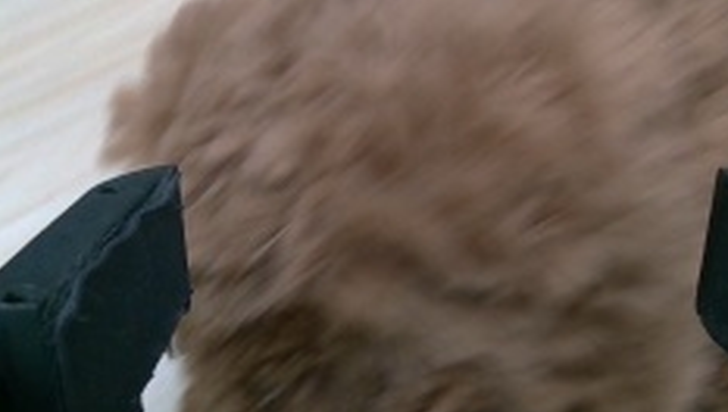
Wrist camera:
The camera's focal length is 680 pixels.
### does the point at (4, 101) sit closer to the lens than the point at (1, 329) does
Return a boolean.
False

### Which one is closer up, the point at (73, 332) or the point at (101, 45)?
The point at (73, 332)

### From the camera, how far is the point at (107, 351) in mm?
Around 75mm

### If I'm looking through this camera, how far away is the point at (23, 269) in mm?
Around 70mm

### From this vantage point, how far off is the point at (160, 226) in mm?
Around 88mm

